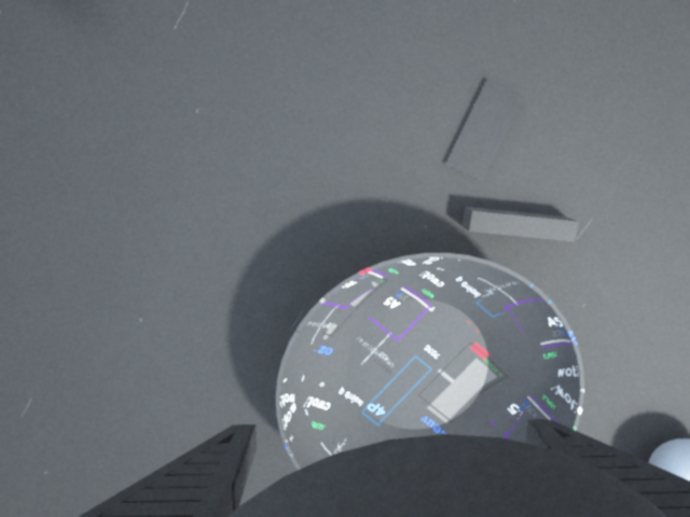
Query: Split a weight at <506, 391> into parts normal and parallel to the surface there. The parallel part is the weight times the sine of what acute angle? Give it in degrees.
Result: 43°
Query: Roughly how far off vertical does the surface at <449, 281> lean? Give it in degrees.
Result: 45°
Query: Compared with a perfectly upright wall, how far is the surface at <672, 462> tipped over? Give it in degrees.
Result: 10°
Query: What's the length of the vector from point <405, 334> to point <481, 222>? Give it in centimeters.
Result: 10.1 cm
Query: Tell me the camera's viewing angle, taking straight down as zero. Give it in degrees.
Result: 14°
